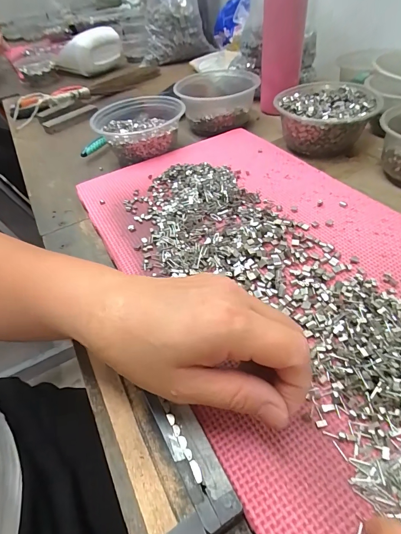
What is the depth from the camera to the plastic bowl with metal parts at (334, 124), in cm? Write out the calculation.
Edge pixels: (273, 105), (383, 105)
True size across the line of sight ≈ 15.5 cm
Size in pixels = 383 − 273 = 110 px
Focal length ≈ 310 px
Distance = focal length × true size / size in pixels = 310 × 15.5 / 110 = 43.7 cm
